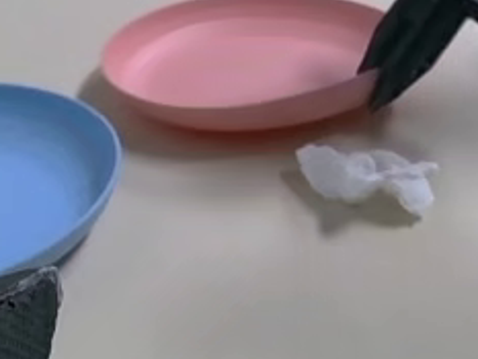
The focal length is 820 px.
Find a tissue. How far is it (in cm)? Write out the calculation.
Location: (349, 177)
Edge pixels: (300, 163), (431, 189)
Apparent size = √((431 - 300)² + (189 - 163)²) = 134 px
Actual size ≈ 6.4 cm
Distance = focal length × actual size / apparent size = 820 × 6.4 / 134 = 39.2 cm
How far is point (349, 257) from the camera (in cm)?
34.7
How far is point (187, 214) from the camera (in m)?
0.37
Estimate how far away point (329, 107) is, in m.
0.42
